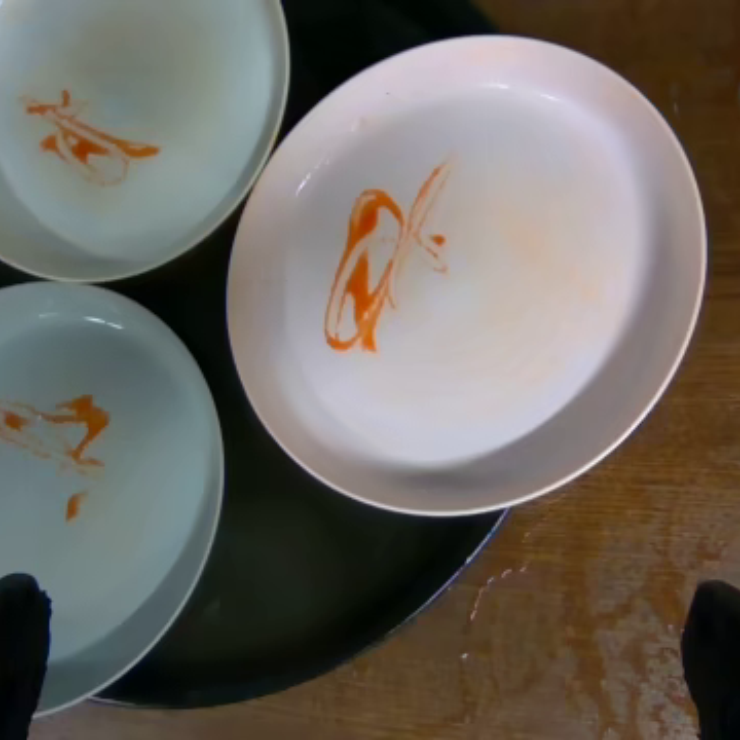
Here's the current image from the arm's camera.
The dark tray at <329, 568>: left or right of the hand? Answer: left
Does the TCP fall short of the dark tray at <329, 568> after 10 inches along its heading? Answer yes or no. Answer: no
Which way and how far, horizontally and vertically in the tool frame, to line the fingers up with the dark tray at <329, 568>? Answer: 0.6 inches to the left; 4.8 inches down
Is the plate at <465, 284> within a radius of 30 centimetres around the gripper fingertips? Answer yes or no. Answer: yes
